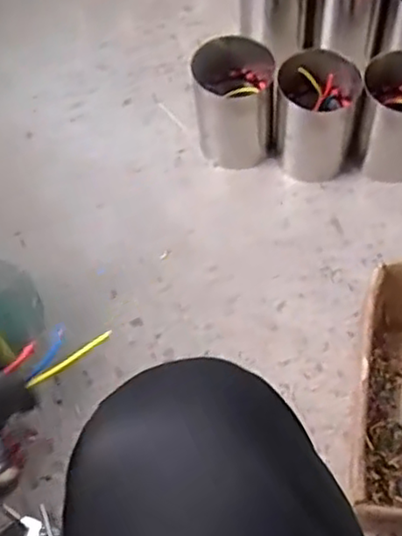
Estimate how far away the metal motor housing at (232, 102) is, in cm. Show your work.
Endpoints: (232, 35), (232, 169)
True size ≈ 20.3 cm
Apparent size = 169 - 35 = 134 px
Focal length ≈ 670 px
Depth = focal length × true size / apparent size = 670 × 20.3 / 134 = 101.5 cm
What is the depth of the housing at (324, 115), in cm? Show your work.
Endpoints: (319, 48), (319, 182)
True size ≈ 20.1 cm
Apparent size = 182 - 48 = 134 px
Depth = focal length × true size / apparent size = 670 × 20.1 / 134 = 100.5 cm
